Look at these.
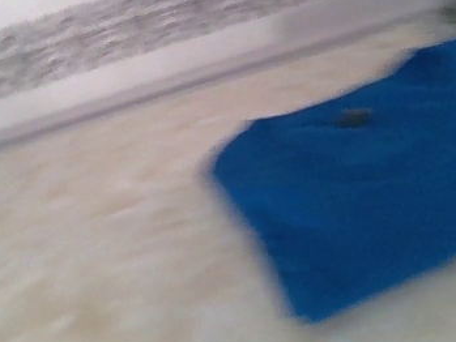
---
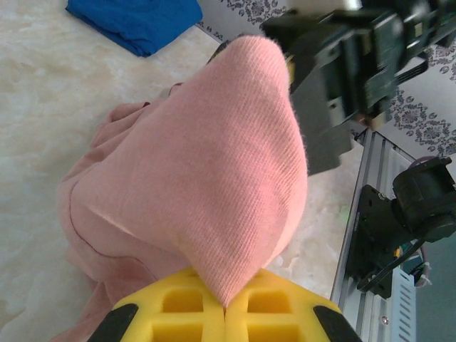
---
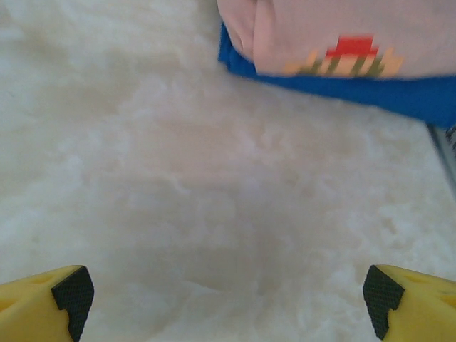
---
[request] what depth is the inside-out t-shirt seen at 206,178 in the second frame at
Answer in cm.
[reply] ~6.9 centimeters
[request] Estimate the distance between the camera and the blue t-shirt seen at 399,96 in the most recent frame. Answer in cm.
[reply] ~23.8 centimeters
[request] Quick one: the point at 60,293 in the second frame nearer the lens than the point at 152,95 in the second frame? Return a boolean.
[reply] True
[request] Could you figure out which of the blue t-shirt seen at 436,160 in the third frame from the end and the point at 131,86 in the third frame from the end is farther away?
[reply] The point at 131,86 in the third frame from the end
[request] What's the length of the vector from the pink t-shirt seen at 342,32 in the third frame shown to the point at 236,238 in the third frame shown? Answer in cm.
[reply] ~15.2 centimeters
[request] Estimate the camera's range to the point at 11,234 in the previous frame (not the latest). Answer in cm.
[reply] ~25.8 centimeters
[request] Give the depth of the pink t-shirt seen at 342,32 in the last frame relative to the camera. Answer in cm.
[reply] ~18.5 centimeters
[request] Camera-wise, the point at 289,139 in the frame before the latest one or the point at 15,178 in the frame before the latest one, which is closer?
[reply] The point at 289,139 in the frame before the latest one
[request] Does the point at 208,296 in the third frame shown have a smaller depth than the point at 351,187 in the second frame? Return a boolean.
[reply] True
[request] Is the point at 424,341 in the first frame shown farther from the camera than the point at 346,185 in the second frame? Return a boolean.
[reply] False
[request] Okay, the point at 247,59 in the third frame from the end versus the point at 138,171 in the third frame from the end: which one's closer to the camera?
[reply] The point at 138,171 in the third frame from the end
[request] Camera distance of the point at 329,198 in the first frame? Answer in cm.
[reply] ~33.3 centimeters
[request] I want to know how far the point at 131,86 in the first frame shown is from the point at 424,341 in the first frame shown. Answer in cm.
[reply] ~36.9 centimeters
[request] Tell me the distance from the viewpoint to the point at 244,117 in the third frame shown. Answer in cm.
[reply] ~21.7 centimeters
